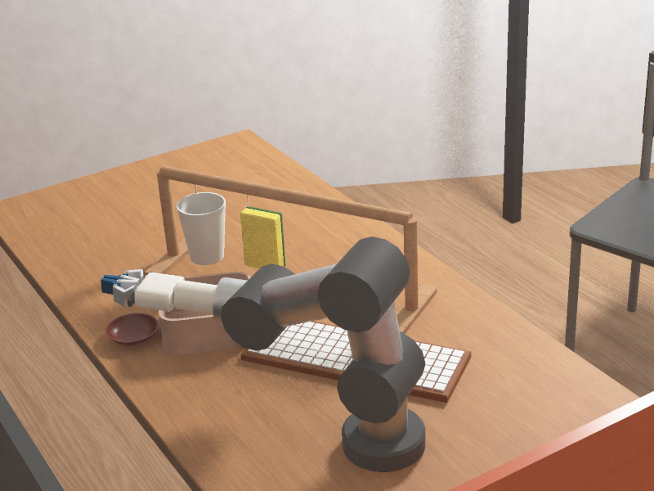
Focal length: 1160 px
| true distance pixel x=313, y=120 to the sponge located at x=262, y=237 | 232cm |
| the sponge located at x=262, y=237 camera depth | 208cm |
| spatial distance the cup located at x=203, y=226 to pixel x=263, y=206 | 35cm |
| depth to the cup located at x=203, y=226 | 208cm |
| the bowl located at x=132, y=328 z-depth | 203cm |
